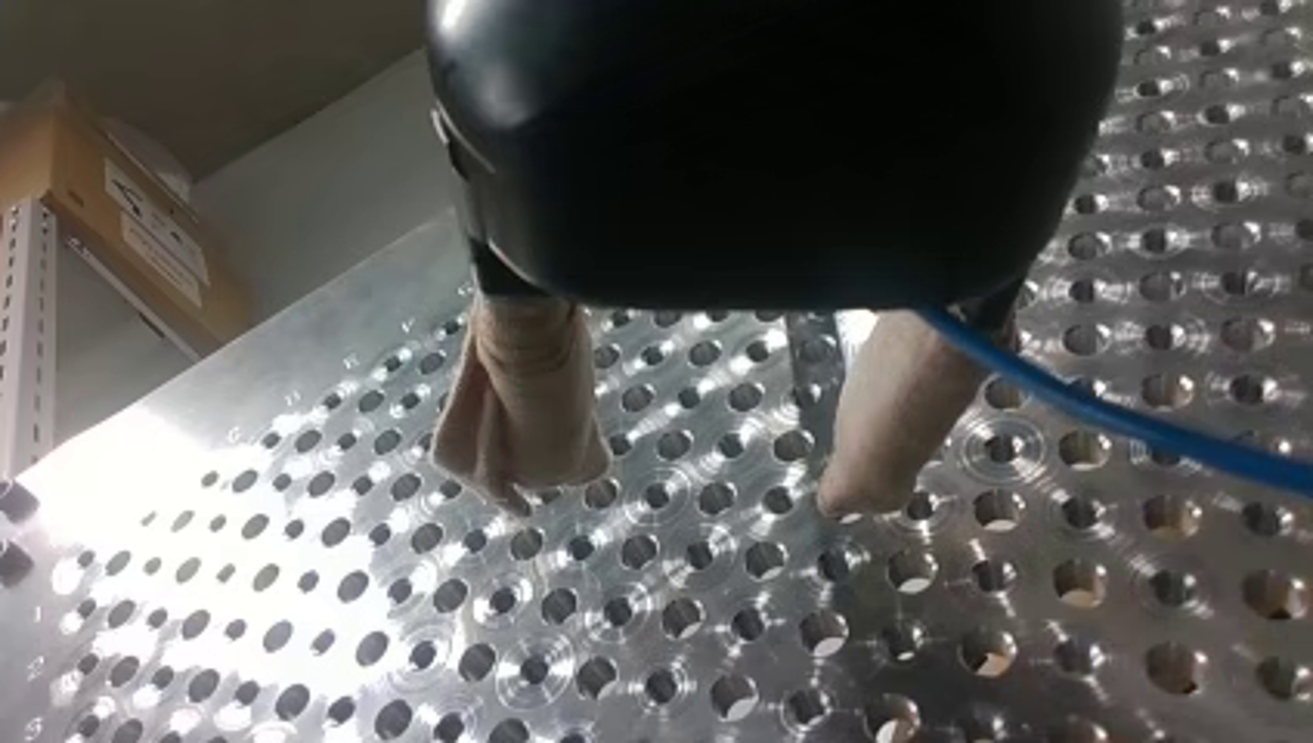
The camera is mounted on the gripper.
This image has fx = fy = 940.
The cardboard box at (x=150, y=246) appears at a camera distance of 1420 mm.
